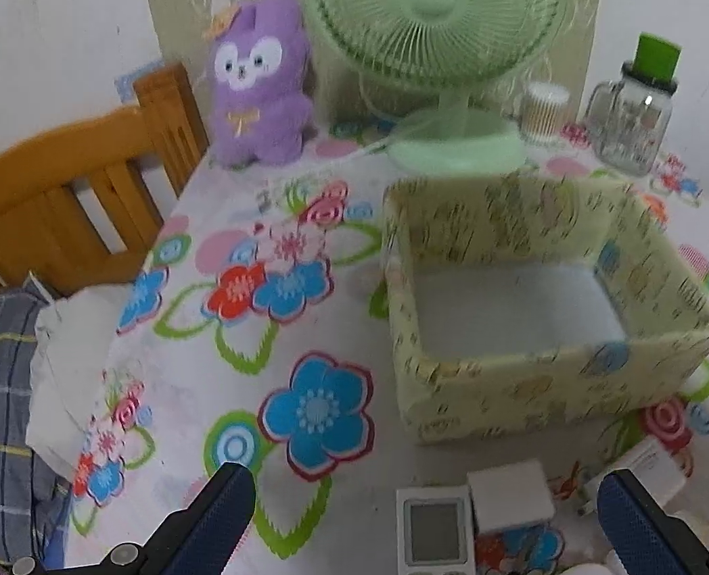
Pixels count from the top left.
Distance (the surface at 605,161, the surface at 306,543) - 53.4 cm
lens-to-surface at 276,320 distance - 34.3 cm
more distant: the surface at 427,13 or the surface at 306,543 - The surface at 427,13
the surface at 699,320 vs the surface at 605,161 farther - The surface at 605,161
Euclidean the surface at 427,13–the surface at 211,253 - 30.1 cm
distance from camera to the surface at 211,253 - 41.5 cm
